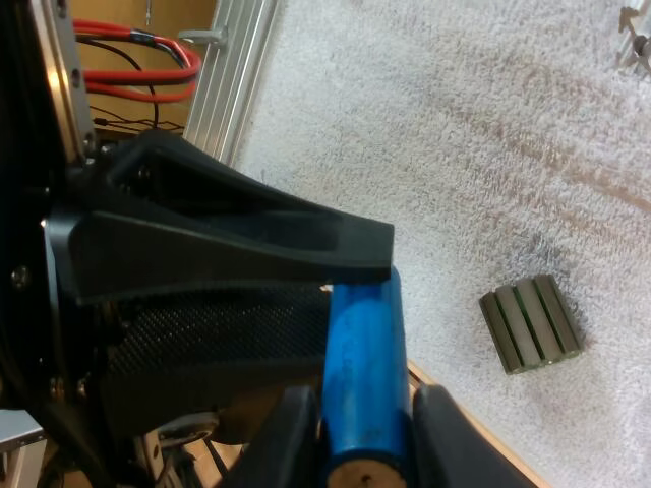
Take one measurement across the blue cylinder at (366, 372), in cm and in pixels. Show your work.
True size ~ 1.6 cm
Edges: (324, 372), (407, 372)
Size in the image = 407 - 324 = 83 px
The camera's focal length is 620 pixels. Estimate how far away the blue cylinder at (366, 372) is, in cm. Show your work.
Depth = focal length * true size / size in the image = 620 * 1.6 / 83 = 12.0 cm
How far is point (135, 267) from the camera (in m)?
0.142
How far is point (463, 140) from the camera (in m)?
0.372
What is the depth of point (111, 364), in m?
0.154
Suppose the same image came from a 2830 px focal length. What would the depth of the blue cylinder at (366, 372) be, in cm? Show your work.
Depth = focal length * true size / size in the image = 2830 * 1.6 / 83 = 54.6 cm
